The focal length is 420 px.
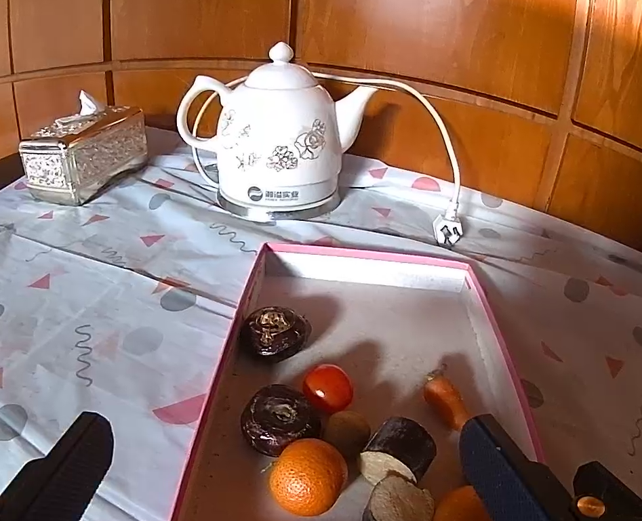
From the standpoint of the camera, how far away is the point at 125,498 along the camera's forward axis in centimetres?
17.6

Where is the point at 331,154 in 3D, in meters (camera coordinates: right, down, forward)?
(0.013, -0.120, 0.461)

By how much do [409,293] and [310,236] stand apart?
124 mm

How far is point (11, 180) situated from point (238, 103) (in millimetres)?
454

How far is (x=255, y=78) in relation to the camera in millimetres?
431

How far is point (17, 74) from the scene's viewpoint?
2.412 ft

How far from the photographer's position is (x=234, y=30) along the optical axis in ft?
1.839

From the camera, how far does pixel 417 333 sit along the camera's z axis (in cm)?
31.6

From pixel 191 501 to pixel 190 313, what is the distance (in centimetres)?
16.9

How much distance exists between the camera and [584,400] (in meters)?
0.270

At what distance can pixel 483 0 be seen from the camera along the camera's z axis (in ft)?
1.400

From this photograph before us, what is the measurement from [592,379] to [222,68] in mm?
637

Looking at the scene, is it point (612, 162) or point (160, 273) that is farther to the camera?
point (612, 162)

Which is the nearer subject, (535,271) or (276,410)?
(276,410)

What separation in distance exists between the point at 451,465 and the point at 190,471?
0.482 feet

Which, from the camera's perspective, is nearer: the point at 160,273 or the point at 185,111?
the point at 160,273

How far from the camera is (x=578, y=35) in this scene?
40.0 centimetres

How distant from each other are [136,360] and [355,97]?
36.3 cm

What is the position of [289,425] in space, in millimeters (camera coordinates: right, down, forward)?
(-16, 87, 206)

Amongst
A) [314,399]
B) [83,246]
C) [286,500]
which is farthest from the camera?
[83,246]

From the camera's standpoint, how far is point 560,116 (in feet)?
1.531

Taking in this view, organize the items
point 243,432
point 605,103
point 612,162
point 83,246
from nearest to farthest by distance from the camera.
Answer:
point 243,432 < point 83,246 < point 605,103 < point 612,162

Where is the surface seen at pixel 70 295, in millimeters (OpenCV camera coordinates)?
(-223, 28, 323)
